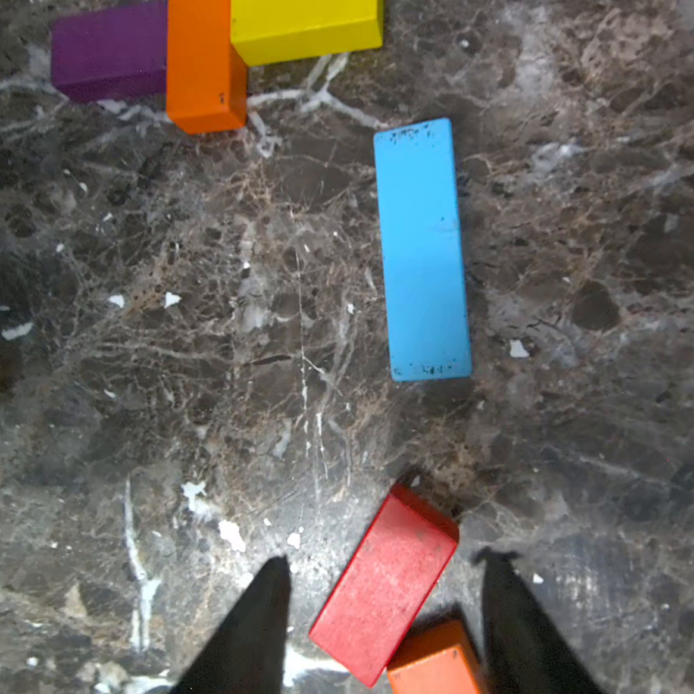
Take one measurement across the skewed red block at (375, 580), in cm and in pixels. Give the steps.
Physical size ≈ 2.9 cm
Edges: (348, 564), (421, 607)
Size in the image = sqrt((421 - 348)^2 + (607 - 564)^2) = 85 px
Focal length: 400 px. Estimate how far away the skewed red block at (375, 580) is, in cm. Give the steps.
Depth = focal length * physical size / size in the image = 400 * 2.9 / 85 = 13.6 cm
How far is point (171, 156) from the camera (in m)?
0.182
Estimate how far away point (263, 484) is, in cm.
16.9
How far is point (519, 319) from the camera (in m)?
0.151
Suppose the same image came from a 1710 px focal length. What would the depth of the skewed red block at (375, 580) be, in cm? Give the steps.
Depth = focal length * physical size / size in the image = 1710 * 2.9 / 85 = 58.3 cm
